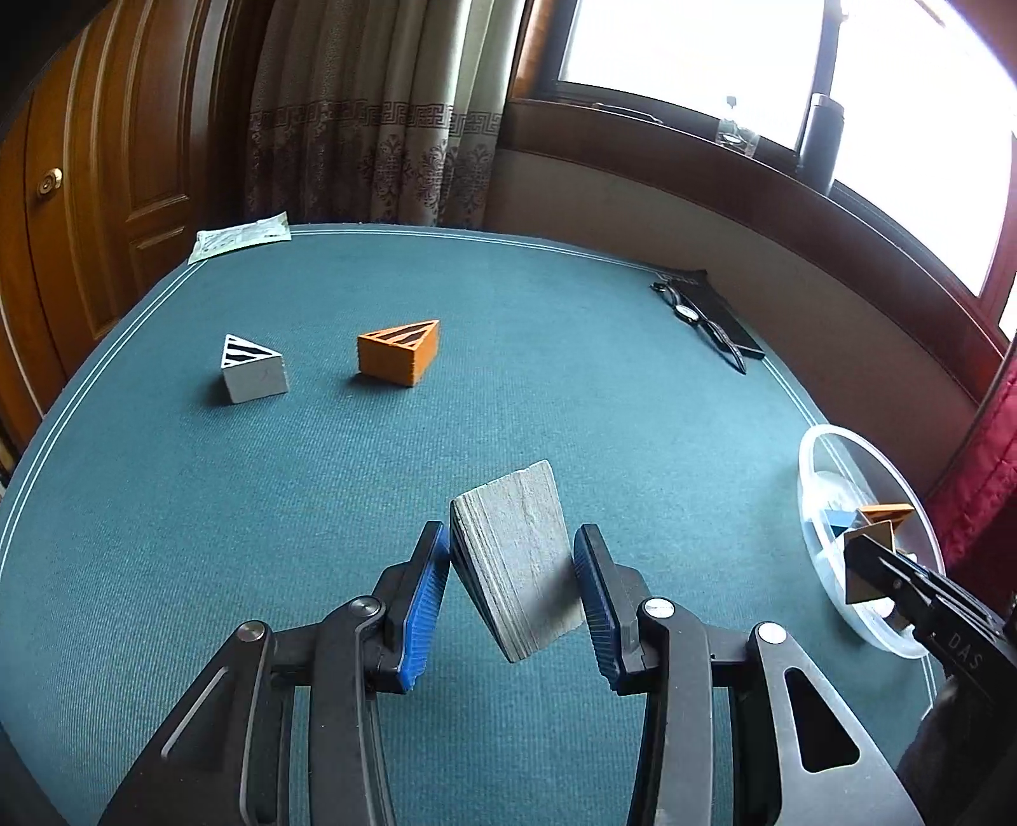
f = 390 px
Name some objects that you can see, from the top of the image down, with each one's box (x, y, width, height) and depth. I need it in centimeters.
1. clear glass bottle: [715, 95, 44, 63], 41.1 cm
2. eyeglasses: [651, 281, 96, 93], 42.5 cm
3. orange triangular block: [357, 320, 82, 66], 23.2 cm
4. white triangular block: [221, 334, 60, 35], 19.9 cm

